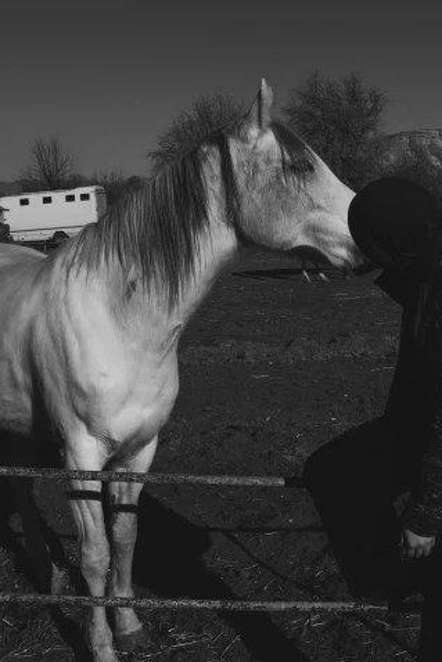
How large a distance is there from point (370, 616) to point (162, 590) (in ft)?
3.63

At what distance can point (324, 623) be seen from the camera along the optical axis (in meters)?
3.54

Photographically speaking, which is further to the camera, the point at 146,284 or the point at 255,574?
the point at 255,574

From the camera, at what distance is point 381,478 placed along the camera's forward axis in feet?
7.32

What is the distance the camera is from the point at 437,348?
188 centimetres

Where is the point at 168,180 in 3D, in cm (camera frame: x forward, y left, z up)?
(290, 22, 62)

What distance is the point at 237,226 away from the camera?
2858 mm

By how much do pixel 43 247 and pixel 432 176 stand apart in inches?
1230

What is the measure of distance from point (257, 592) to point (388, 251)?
255 centimetres

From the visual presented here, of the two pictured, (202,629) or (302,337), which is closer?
(202,629)

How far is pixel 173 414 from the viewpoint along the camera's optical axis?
692 centimetres

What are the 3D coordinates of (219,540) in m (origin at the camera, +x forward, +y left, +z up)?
(4.49, 0.00, -1.26)

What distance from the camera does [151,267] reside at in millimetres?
2950

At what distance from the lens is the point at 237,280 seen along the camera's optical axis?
58.6ft

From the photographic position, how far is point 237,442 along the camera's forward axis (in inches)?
239

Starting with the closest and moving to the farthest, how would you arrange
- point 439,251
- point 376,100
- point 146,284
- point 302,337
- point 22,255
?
point 439,251, point 146,284, point 22,255, point 302,337, point 376,100

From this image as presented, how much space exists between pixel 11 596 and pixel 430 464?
197 cm

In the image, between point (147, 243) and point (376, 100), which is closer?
point (147, 243)

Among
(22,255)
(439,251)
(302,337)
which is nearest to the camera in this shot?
(439,251)

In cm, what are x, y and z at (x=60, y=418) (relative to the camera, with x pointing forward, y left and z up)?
(308, 67, -36)

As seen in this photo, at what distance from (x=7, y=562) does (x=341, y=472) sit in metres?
2.87

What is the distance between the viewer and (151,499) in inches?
202

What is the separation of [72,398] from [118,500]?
610 millimetres
